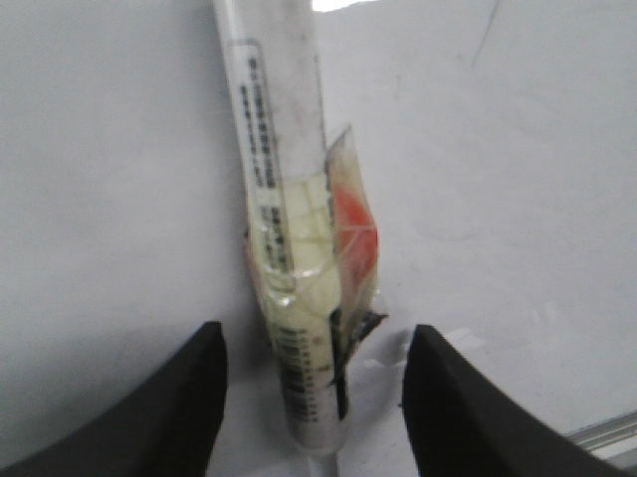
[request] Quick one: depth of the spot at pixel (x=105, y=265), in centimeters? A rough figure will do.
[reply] 11 cm or so.
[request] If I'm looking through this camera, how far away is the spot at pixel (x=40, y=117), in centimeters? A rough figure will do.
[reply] 10 cm, roughly.
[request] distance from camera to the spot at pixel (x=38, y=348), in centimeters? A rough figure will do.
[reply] It's about 12 cm away.
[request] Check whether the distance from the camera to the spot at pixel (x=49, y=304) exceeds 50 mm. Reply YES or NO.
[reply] YES
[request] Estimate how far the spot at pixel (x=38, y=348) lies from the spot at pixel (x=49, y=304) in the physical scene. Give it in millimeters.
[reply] Estimated: 12 mm.
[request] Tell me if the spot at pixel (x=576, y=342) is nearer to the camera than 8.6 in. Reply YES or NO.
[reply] YES
